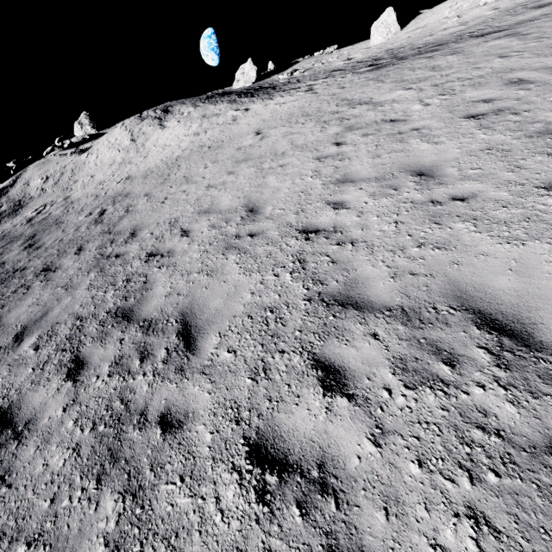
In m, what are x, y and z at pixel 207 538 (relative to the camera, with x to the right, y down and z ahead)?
(-0.59, 2.25, 2.36)

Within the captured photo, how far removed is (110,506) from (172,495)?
66 centimetres

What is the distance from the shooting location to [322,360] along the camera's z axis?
3.35m

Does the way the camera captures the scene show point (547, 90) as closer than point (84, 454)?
No

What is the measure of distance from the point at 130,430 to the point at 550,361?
4582mm

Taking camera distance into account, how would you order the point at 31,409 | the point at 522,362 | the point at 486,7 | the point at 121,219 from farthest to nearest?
the point at 486,7 > the point at 121,219 > the point at 31,409 > the point at 522,362

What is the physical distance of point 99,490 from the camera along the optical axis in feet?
9.55

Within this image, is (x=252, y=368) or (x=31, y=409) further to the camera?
(x=31, y=409)

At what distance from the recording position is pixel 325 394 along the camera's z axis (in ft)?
9.91

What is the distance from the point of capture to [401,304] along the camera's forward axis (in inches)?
144

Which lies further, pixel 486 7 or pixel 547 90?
pixel 486 7

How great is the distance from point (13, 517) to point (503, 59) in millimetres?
16394

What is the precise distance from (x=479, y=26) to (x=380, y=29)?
1563 cm

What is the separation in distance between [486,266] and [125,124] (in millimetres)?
31333

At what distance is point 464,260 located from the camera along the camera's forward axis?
3881mm

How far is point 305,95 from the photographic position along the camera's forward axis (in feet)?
57.7

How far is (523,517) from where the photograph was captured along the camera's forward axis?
1948mm

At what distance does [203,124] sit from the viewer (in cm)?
2062

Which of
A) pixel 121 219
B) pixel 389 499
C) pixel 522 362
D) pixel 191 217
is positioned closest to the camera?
pixel 389 499

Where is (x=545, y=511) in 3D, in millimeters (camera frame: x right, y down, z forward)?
(1892, 1656, 1938)

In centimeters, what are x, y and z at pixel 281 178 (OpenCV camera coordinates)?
(17, -302, 852)

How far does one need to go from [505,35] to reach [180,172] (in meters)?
15.8

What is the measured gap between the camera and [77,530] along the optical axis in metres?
2.67
